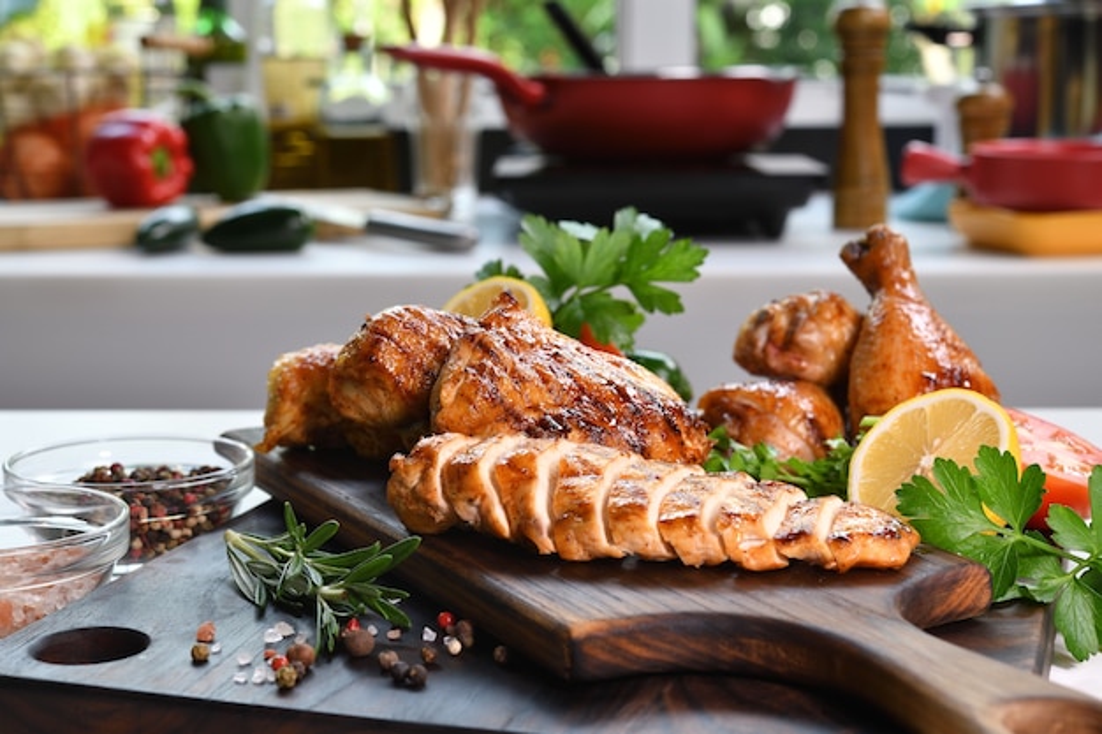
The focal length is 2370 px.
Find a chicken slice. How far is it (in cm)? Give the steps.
Pixel: (588, 497)
Endpoints: (393, 470), (916, 539)
Size in pixels = √((916 − 393)² + (539 − 470)²) = 528 px
Real size ≈ 17.4 cm
Depth = focal length × real size / size in pixels = 2370 × 17.4 / 528 = 78.1 cm
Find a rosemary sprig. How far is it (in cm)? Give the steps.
Pixel: (317, 574)
Endpoints: (227, 557), (407, 594)
Size in pixels = √((407 − 227)² + (594 − 557)²) = 184 px
Real size ≈ 6.2 cm
Depth = focal length × real size / size in pixels = 2370 × 6.2 / 184 = 79.9 cm
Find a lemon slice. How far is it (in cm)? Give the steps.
Pixel: (926, 442)
Endpoints: (849, 477), (1000, 407)
Size in pixels = √((1000 − 849)² + (477 − 407)²) = 166 px
Real size ≈ 6.2 cm
Depth = focal length × real size / size in pixels = 2370 × 6.2 / 166 = 88.5 cm
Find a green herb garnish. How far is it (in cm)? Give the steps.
Pixel: (604, 271)
Endpoints: (481, 268), (699, 275)
Size in pixels = √((699 − 481)² + (275 − 268)²) = 218 px
Real size ≈ 9.3 cm
Depth = focal length × real size / size in pixels = 2370 × 9.3 / 218 = 101.1 cm
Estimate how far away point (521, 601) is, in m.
0.752
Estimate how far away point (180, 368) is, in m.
1.456
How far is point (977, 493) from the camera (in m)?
0.810
